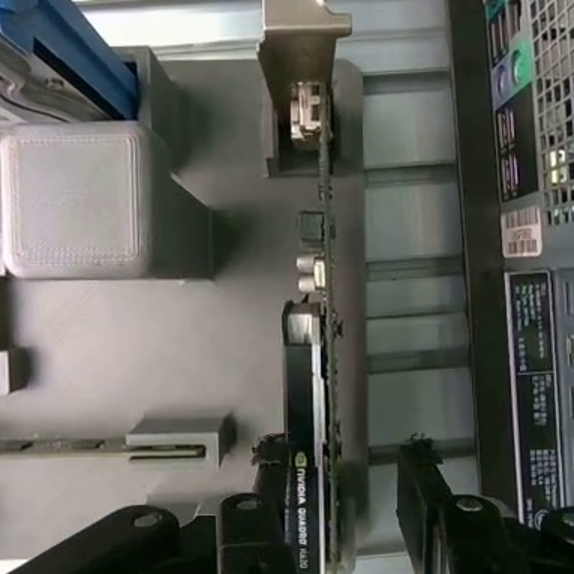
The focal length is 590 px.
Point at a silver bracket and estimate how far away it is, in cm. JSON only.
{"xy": [303, 30], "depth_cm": 12.7}
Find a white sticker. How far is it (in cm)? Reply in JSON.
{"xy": [522, 222], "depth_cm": 21.5}
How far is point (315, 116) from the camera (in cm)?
16.9
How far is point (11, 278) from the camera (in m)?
0.243
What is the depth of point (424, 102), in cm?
25.1
